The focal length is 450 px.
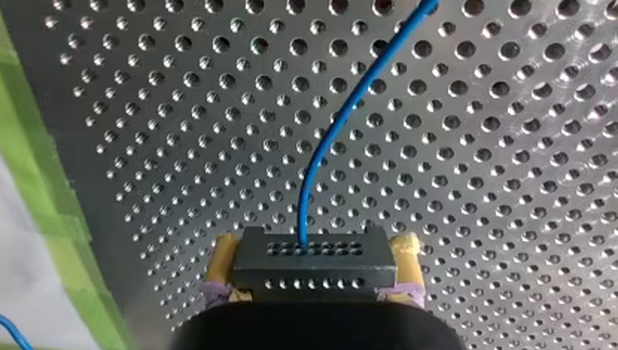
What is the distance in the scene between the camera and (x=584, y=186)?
0.257 metres

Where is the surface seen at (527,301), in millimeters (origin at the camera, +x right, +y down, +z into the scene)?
(157, 91, 320)

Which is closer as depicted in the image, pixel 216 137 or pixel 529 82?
pixel 529 82

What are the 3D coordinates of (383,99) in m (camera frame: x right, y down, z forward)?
(0.039, -0.040, 0.237)

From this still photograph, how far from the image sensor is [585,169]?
0.805 feet

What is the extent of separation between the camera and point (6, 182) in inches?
12.56

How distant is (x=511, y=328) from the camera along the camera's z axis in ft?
1.119

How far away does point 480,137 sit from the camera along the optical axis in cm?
24.2

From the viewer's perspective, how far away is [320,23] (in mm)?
219

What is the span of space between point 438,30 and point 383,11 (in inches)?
1.07

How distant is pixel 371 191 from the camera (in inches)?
10.88

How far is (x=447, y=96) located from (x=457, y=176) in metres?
0.053

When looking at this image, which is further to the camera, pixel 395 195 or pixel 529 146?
pixel 395 195

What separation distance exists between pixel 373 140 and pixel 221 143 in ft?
0.296

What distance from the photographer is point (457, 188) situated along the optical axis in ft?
0.871

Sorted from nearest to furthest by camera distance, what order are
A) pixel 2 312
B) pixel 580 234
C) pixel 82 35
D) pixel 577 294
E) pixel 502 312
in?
pixel 82 35
pixel 580 234
pixel 577 294
pixel 502 312
pixel 2 312

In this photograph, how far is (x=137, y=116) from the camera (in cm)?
26.6

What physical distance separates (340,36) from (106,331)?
367mm

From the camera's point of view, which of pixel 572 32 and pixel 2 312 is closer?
pixel 572 32

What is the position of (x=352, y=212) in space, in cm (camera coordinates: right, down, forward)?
(2.8, 2.4, 29.2)

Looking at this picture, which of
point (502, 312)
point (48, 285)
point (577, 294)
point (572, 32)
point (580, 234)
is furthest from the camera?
point (48, 285)

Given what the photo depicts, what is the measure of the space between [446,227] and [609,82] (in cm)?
11.9

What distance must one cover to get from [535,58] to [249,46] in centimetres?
13.8
